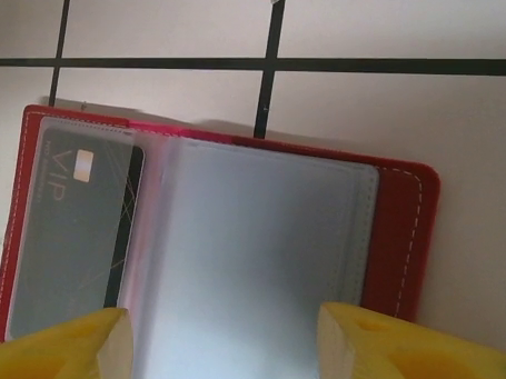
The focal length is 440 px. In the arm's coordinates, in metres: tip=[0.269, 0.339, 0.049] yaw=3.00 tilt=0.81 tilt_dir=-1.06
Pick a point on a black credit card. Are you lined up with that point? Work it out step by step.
Black credit card: pixel (83, 195)
Spot straight below the gripper: (284, 307)
Error right in the image ≈ -0.076 m
Error up in the image ≈ 0.035 m
Image right, in the arm's axes = (cos(yaw), sin(yaw)) = (cos(3.00), sin(3.00)) = (-0.990, 0.141)
Image up, in the arm's axes = (-sin(yaw), cos(yaw)) = (-0.141, -0.990)
Move = error right * image right + error up * image up = -0.076 * (-0.990, 0.141) + 0.035 * (-0.141, -0.990) = (0.070, -0.045) m
New position = tip + move = (0.269, 0.339) + (0.070, -0.045) = (0.339, 0.294) m
Length of the move = sqrt(0.070^2 + (-0.045)^2) = 0.083 m
Lined up (within 0.02 m)? 0.083 >= 0.02, so no
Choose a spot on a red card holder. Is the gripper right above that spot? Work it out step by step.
Red card holder: pixel (407, 192)
Spot straight below the gripper: (284, 307)
Error right in the image ≈ 0.033 m
Error up in the image ≈ 0.030 m
Image right, in the arm's axes = (cos(yaw), sin(yaw)) = (cos(3.00), sin(3.00)) = (-0.990, 0.141)
Image up, in the arm's axes = (-sin(yaw), cos(yaw)) = (-0.141, -0.990)
Move = error right * image right + error up * image up = 0.033 * (-0.990, 0.141) + 0.030 * (-0.141, -0.990) = (-0.037, -0.025) m
New position = tip + move = (0.269, 0.339) + (-0.037, -0.025) = (0.232, 0.314) m
Length of the move = sqrt((-0.037)^2 + (-0.025)^2) = 0.045 m
Lined up (within 0.02 m)? 0.045 >= 0.02, so no
